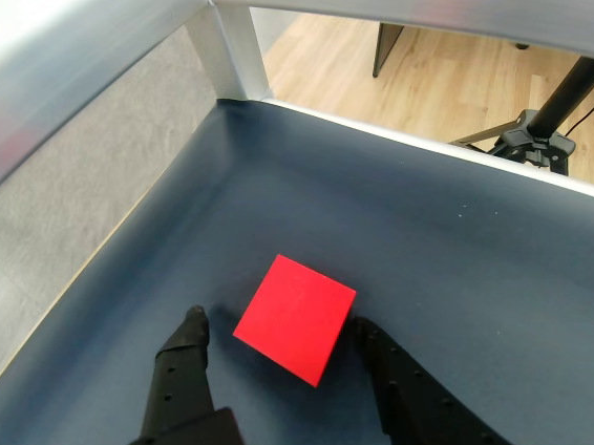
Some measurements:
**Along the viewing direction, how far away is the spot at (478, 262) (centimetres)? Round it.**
Roughly 14 cm.

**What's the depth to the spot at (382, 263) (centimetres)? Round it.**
It's 15 cm away.

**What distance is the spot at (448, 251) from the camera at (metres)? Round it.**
Looks like 0.15 m.

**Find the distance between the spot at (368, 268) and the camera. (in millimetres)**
I'd estimate 148 mm.

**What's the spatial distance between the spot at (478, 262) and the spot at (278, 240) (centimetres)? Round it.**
Around 11 cm.

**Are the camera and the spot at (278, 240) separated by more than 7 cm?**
Yes

